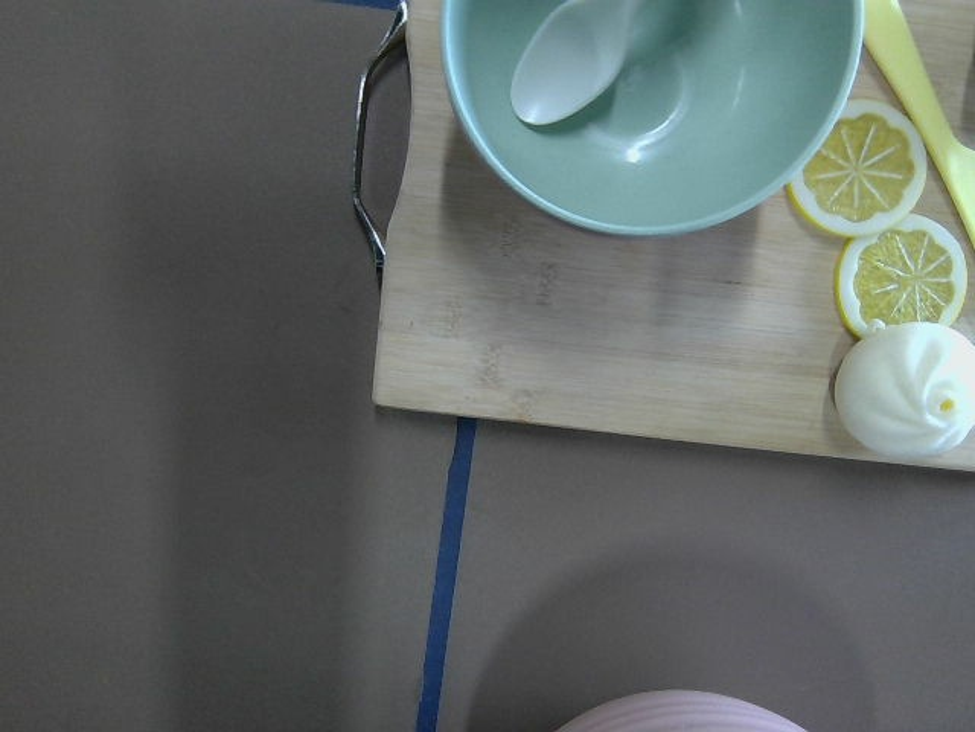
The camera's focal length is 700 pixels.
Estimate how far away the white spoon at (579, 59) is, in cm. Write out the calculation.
Physical size ≈ 3.5 cm
Edge pixels: (533, 36), (615, 77)
Apparent size = √((615 − 533)² + (77 − 36)²) = 92 px
Distance from the camera = focal length × physical size / apparent size = 700 × 3.5 / 92 = 26.6 cm
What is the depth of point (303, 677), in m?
0.342
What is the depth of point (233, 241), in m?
0.318
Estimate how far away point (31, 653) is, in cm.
34.0
